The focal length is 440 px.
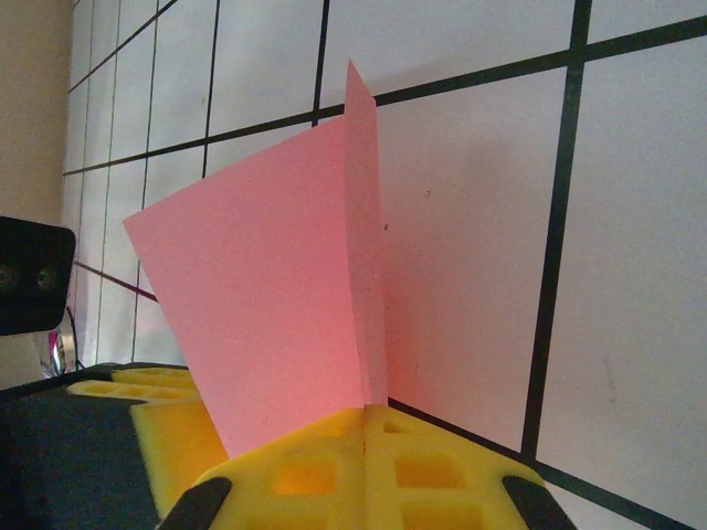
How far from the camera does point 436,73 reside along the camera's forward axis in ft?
0.43

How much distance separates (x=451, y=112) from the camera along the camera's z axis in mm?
128

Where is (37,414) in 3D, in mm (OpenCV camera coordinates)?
(-95, 44, 130)

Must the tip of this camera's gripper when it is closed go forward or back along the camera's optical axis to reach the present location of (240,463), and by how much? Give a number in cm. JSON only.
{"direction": "back", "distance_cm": 2.5}

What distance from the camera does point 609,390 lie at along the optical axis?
0.10 metres

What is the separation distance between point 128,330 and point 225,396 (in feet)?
0.84

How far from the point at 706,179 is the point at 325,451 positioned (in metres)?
0.09

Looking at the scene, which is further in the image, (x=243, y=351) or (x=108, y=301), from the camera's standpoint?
(x=108, y=301)

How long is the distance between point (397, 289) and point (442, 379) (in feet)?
0.10

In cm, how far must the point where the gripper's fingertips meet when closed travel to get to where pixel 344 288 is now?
3.6

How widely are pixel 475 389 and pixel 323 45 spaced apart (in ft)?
0.46

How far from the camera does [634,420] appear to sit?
0.09m

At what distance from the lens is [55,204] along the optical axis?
0.59 metres

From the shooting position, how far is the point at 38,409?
0.427 feet

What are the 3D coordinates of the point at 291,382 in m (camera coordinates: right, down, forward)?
(-0.017, 0.030, 0.117)

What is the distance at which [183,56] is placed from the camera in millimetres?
274

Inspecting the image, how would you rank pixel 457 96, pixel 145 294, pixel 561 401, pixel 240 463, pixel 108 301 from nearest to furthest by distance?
pixel 240 463, pixel 561 401, pixel 457 96, pixel 145 294, pixel 108 301

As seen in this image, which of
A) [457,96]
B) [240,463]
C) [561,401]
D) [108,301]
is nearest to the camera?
[240,463]

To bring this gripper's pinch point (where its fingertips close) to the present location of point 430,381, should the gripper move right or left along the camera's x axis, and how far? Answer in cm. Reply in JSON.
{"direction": "right", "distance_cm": 2.1}

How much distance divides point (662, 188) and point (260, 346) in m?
0.10

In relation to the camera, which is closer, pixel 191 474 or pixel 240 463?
pixel 240 463

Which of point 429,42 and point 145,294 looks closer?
point 429,42

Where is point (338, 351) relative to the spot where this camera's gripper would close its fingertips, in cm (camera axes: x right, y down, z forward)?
(-0.6, -1.3, 2.1)

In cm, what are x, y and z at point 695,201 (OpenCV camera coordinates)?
(6.8, -1.3, 8.5)

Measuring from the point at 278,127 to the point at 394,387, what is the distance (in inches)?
4.85

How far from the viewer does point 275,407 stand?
11.9 centimetres

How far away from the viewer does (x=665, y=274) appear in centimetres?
8.9
